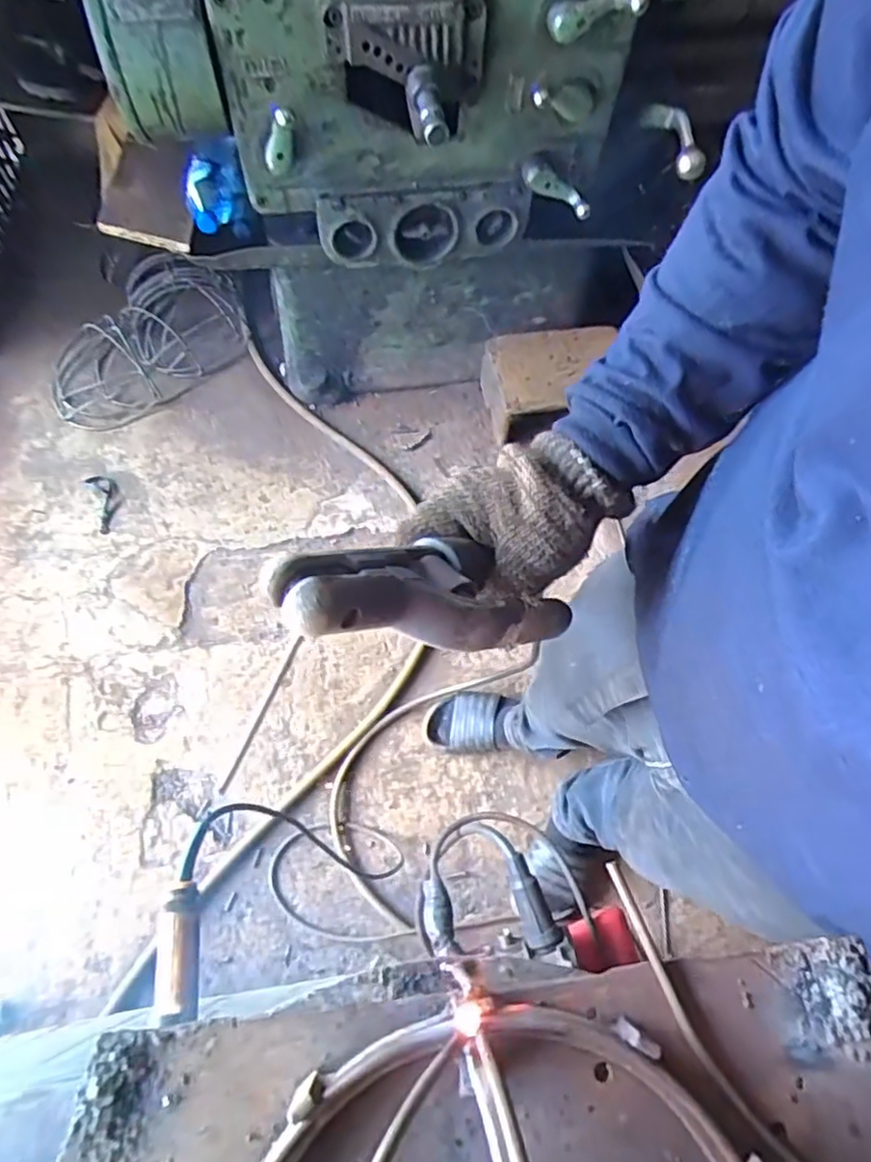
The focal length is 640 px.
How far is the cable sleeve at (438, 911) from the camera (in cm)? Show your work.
Edges: (435, 875), (441, 956)
Actual size ≈ 9.6 cm
Apparent size = √((441 - 435)² + (956 - 875)²) = 81 px
Distance from the camera = focal length · actual size / apparent size = 640 · 9.6 / 81 = 75.9 cm
